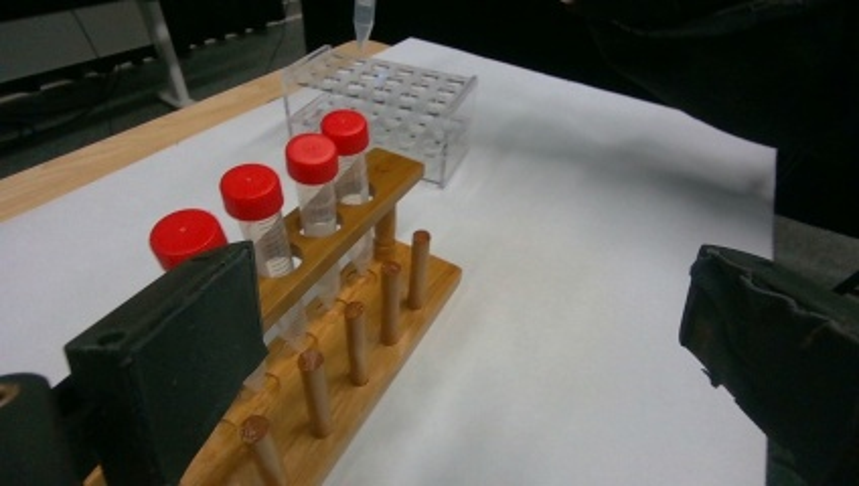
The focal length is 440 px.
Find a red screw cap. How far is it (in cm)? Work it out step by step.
Location: (310, 148)
Edge pixels: (286, 158), (337, 158)
Size in the image = 337 - 286 = 51 px
Physical size ≈ 1.9 cm
Depth = focal length * physical size / size in the image = 440 * 1.9 / 51 = 16.4 cm
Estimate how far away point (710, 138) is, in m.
0.488
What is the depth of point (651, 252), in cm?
34.1
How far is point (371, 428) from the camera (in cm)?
22.7
